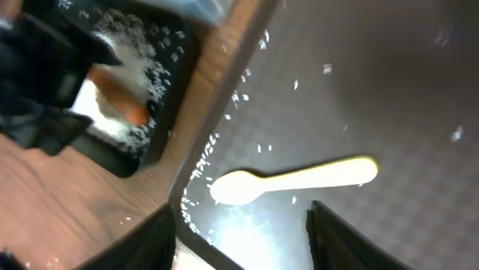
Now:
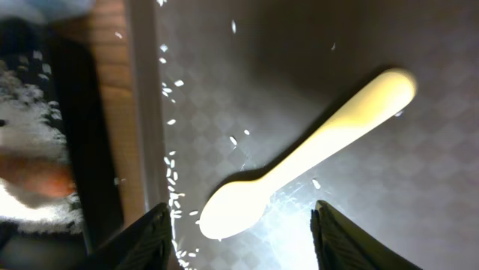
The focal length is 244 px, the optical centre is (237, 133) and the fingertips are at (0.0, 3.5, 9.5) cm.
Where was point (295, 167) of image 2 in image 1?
[285, 183]
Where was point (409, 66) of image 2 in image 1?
[379, 161]
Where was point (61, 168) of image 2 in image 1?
[142, 106]
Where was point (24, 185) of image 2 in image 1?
[115, 105]
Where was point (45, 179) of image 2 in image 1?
[131, 108]
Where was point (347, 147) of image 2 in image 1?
[322, 188]
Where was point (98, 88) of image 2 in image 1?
[193, 70]
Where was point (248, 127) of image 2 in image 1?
[271, 145]
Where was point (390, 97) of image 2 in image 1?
[359, 172]
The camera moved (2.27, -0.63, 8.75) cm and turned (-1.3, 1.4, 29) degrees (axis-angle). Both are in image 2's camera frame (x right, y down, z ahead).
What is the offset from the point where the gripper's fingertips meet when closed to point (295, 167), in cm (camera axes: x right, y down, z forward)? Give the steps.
In image 1: (285, 183)
Lens distortion: small
Without the rotation = (285, 183) rotated by (1.3, -1.4, -29) degrees = (296, 149)
Disparity in y = 149 − 167 = -18 px
Pixels from centre = 149 − 133 = 16 px
Depth = (focal length × move down − pixels from centre × move ahead) / disparity = (244 × (-0.63) − 16 × 8.75) / (-18) = (-153.72 − 140) / (-18) = -293.72 / (-18) = 16.3 cm
Right of the camera = (x − centre x) × depth / focal length = (295 − 237) × 16.3 / 244 = 3.9 cm
Down from the camera = (y − centre y) × depth / focal length = (167 − 133) × 16.3 / 244 = 2.3 cm
From the fingertips = (right, down, depth) − fingertips = (3.9, 2.3, 16.3) − (0.0, 3.5, 9.5) = (3.9, -1.2, 6.8) cm
If I closed now, would that point be between the fingertips? no
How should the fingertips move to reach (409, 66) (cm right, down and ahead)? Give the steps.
In image 1: (379, 161)
Lens distortion: small
Without the rotation = (379, 161) rotated by (1.3, -1.4, -29) degrees = (366, 85)
Disparity in x = 366 − 409 = -43 px
Pixels from centre = 366 − 237 = 129 px
Depth = (focal length × move right − pixels from centre × move ahead) / disparity = (244 × 2.27 − 129 × 8.75) / (-43) = (553.88 − 1128.75) / (-43) = -574.87 / (-43) = 13.4 cm
Right of the camera ≈ 9.6 cm
Down from the camera ≈ -3.7 cm
From the fingertips = (right, down, depth) − fingertips = (9.6, -3.7, 13.4) − (0.0, 3.5, 9.5) = (9.6, -7.2, 3.9) cm
If I closed now, would that point be between the fingertips? no
